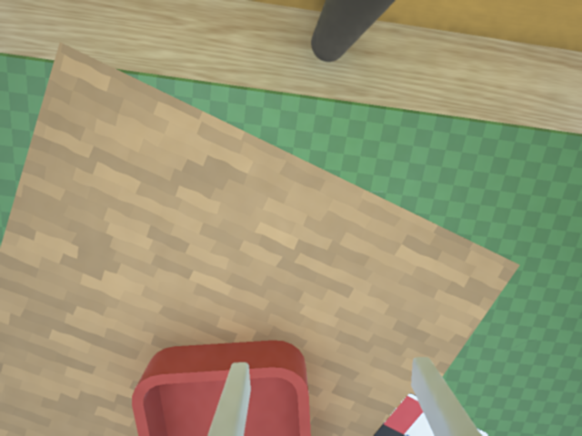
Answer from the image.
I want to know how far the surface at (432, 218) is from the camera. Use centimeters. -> That's 25.1 centimeters.
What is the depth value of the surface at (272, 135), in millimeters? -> It's 233 millimeters away.
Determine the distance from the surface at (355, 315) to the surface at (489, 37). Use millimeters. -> Somewhere around 928 millimeters.
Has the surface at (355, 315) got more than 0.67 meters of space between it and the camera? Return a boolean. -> False
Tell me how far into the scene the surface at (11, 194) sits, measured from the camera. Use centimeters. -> The surface at (11, 194) sits about 23.9 centimeters away.
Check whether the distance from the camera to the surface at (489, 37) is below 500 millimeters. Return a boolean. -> False
